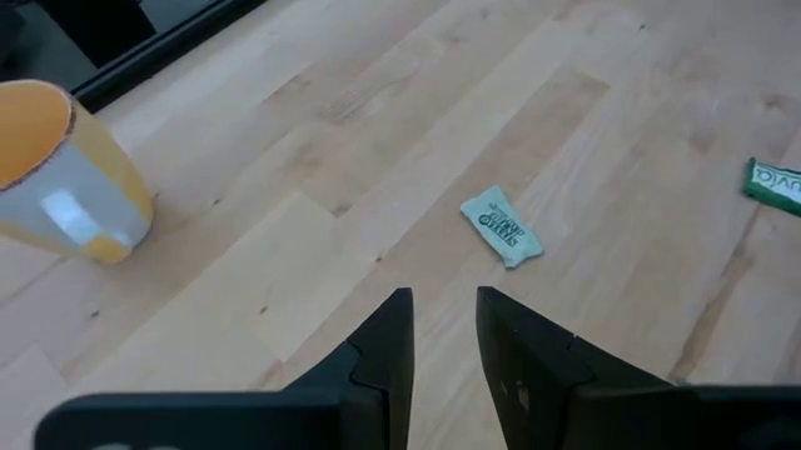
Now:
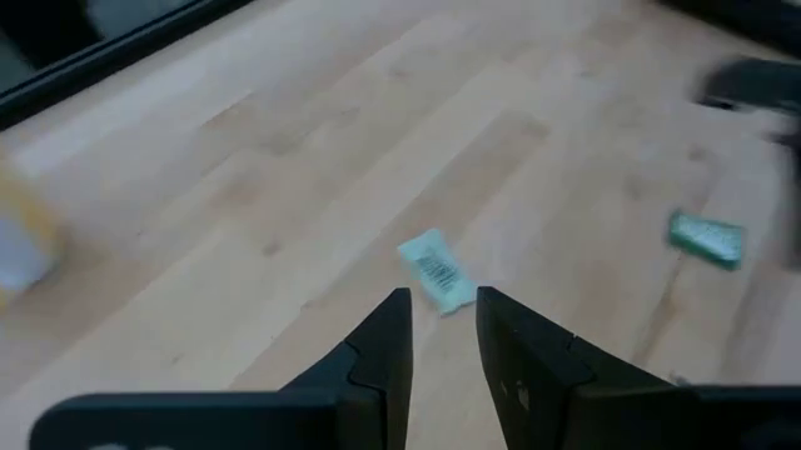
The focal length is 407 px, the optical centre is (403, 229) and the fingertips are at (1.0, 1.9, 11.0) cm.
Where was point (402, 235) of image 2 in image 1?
[464, 194]
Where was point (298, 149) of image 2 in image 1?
[357, 117]
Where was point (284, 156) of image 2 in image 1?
[344, 125]
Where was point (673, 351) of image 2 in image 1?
[748, 307]
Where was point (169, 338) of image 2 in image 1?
[253, 293]
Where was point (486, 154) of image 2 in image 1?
[543, 114]
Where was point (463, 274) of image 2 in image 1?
[527, 228]
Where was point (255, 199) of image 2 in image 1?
[320, 166]
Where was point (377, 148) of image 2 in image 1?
[433, 113]
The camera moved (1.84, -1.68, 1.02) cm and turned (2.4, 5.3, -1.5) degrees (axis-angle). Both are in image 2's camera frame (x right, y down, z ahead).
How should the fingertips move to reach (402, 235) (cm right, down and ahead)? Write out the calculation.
Same point in image 1: (464, 194)
Lens distortion: small
With the camera's turn undone = (464, 194) rotated by (-2.4, -5.3, 1.5) degrees = (426, 212)
Parallax in x = 426 − 402 = 24 px
Pixels from centre = 426 − 403 = 23 px
Depth = (focal length × move right − pixels from centre × move ahead) ÷ parallax = (407 × 1.84 − 23 × 1.02) ÷ 24 = (748.88 − 23.46) ÷ 24 = 725.42 ÷ 24 = 30.2 cm
Right of the camera = (x − centre x) × depth ÷ focal length = (402 − 403) × 30.2 ÷ 407 = -0.1 cm
Down from the camera = (y − centre y) × depth ÷ focal length = (235 − 229) × 30.2 ÷ 407 = 0.4 cm
Offset = (right, down, depth) − fingertips = (-0.1, 0.4, 30.2) − (1.0, 1.9, 11.0) = (-1.1, -1.5, 19.2) cm
Would closing now pinch that exact spot? no
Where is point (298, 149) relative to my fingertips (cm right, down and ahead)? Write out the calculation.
Same point in image 1: (357, 117)
Lens distortion: small
With the camera's turn undone = (357, 117) rotated by (-2.4, -5.3, 1.5) degrees = (322, 132)
Parallax in x = 322 − 298 = 24 px
Pixels from centre = 322 − 403 = -81 px
Depth = (focal length × move right − pixels from centre × move ahead) ÷ parallax = (407 × 1.84 − (-81) × 1.02) ÷ 24 = (748.88 − (-82.62)) ÷ 24 = 831.5 ÷ 24 = 34.6 cm
Right of the camera = (x − centre x) × depth ÷ focal length = (298 − 403) × 34.6 ÷ 407 = -8.9 cm
Down from the camera = (y − centre y) × depth ÷ focal length = (149 − 229) × 34.6 ÷ 407 = -6.8 cm
Offset = (right, down, depth) − fingertips = (-8.9, -6.8, 34.6) − (1.0, 1.9, 11.0) = (-9.9, -8.7, 23.6) cm
Would closing now pinch that exact spot? no
